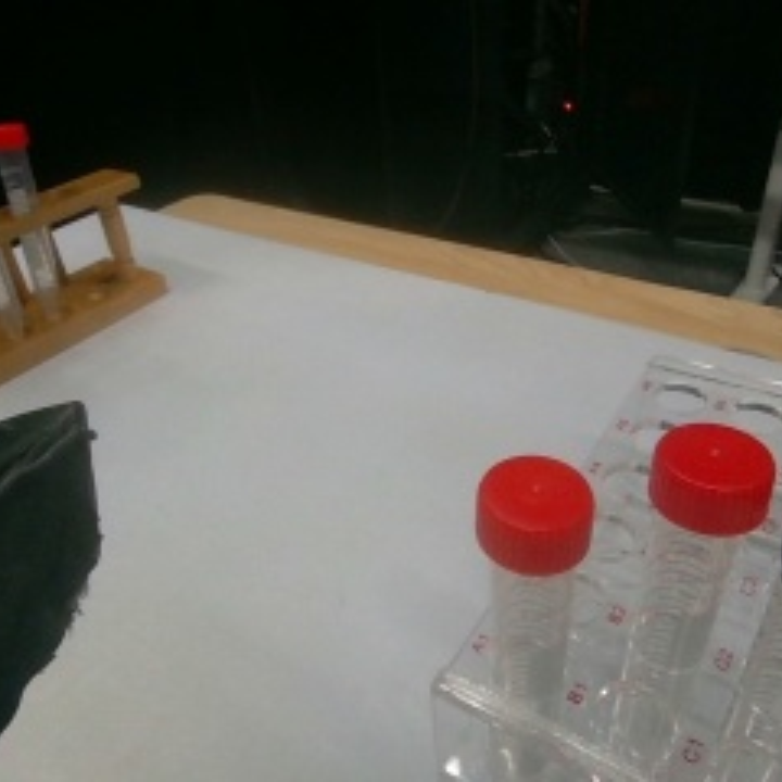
To slide the small red cap at (539, 503) to the nearest side edge of the photo, which way should it move, right or left?
right
Starting at the middle of the photo, does the path to the small red cap at (539, 503) head away from or towards the left border?
away from
